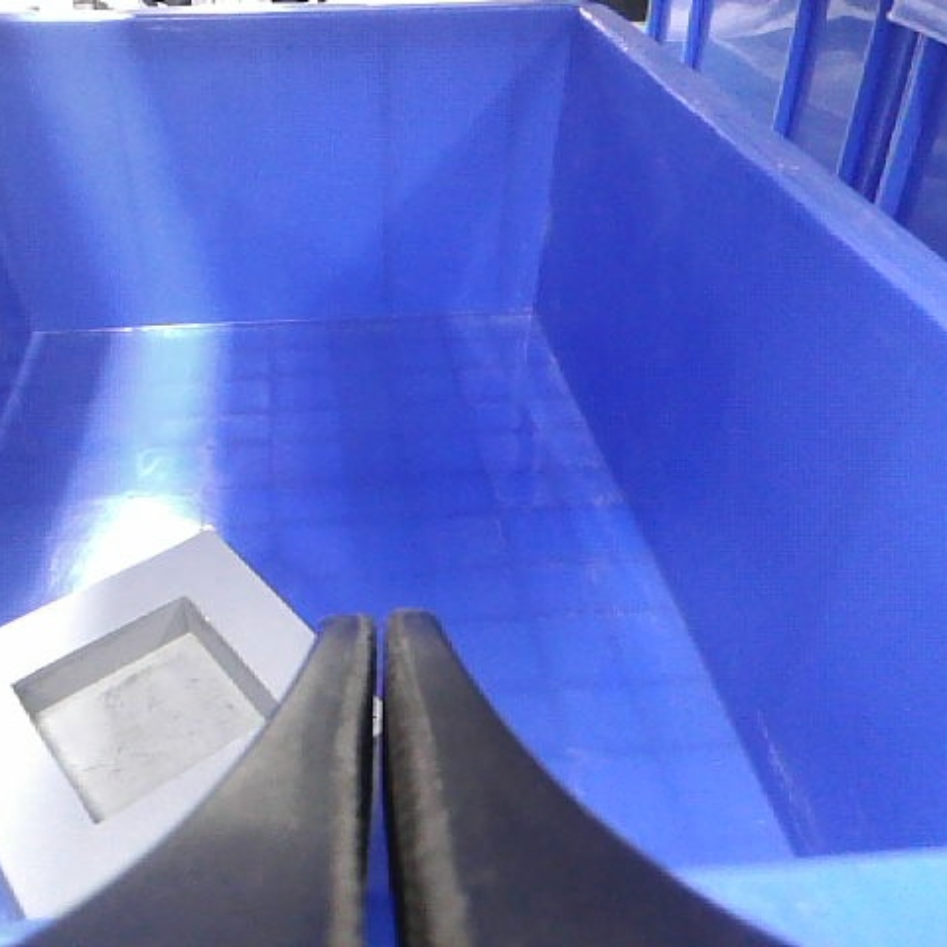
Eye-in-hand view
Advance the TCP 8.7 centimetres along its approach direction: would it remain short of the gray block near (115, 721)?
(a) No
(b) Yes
b
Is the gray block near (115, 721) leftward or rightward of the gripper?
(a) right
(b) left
b
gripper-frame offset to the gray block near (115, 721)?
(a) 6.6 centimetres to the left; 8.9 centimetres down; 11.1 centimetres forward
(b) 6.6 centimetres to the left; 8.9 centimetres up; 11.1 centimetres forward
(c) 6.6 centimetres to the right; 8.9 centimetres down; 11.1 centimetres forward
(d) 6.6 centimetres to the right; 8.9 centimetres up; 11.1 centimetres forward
a
